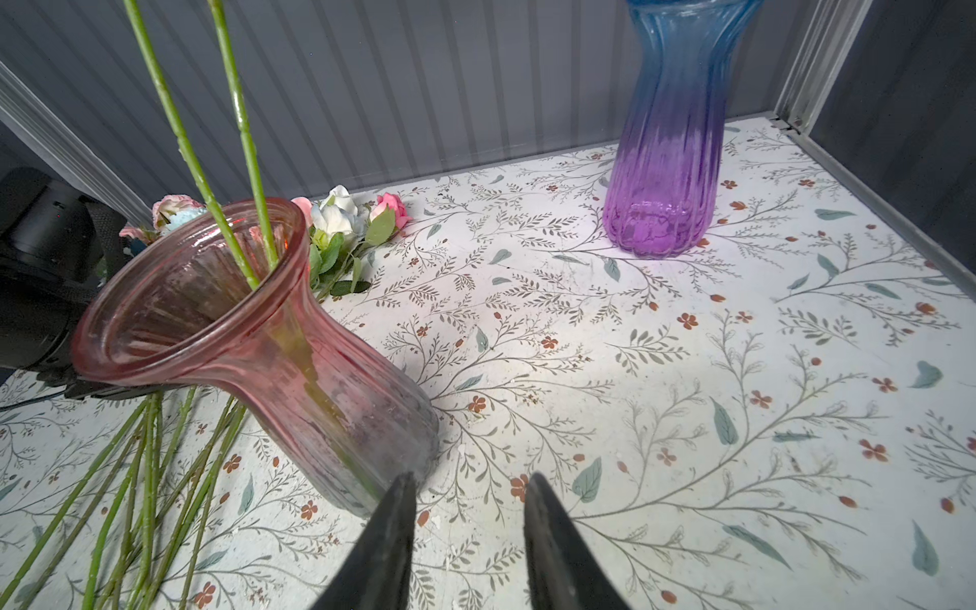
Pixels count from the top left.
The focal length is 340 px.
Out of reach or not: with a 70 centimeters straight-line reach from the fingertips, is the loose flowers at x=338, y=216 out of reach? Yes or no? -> no
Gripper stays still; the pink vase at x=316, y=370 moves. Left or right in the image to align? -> right
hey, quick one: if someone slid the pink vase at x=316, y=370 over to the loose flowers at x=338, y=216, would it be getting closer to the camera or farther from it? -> farther
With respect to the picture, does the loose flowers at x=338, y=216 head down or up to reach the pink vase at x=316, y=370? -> down
